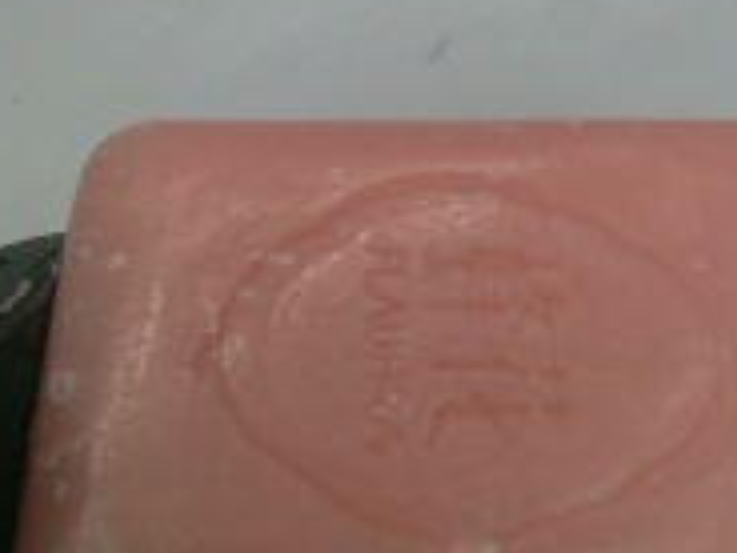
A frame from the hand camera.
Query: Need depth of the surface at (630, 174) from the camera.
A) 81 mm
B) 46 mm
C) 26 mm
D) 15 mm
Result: A)
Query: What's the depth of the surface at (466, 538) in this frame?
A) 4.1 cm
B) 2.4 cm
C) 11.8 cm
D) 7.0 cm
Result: D)
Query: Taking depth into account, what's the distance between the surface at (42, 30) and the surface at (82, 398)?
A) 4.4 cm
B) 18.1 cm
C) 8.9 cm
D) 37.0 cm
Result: C)
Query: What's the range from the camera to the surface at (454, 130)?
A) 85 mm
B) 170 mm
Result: A)
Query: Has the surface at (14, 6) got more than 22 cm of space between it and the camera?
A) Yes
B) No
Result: B)
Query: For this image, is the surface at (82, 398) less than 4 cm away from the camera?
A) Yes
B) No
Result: B)
